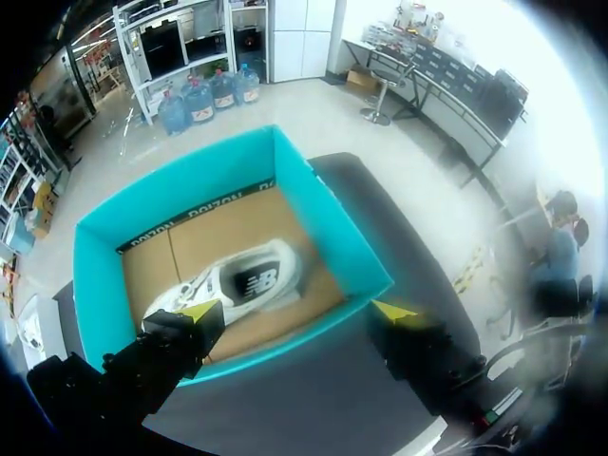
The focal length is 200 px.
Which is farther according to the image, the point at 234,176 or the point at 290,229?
the point at 290,229

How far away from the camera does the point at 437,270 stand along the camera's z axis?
1.175 feet

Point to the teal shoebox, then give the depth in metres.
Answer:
[328,223], 0.273 metres

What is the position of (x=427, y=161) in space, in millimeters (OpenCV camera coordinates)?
(1351, -709, 1676)

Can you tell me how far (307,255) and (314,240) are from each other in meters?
0.03

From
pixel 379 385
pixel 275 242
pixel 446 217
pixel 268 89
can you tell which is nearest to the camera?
pixel 275 242

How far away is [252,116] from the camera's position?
1.78 m

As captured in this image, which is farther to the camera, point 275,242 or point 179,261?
point 179,261

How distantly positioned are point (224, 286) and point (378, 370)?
0.975ft

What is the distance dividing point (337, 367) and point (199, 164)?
15.70 inches

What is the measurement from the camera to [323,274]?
1.108ft

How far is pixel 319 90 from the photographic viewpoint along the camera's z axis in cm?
213.4

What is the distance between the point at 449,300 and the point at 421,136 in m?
2.32

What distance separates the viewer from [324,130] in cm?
173.2

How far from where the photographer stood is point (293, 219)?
38.3 cm

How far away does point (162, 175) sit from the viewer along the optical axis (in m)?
0.25

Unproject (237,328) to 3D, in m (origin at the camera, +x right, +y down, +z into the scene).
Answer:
(-0.099, 0.160, 0.290)

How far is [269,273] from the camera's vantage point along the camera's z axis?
0.23m
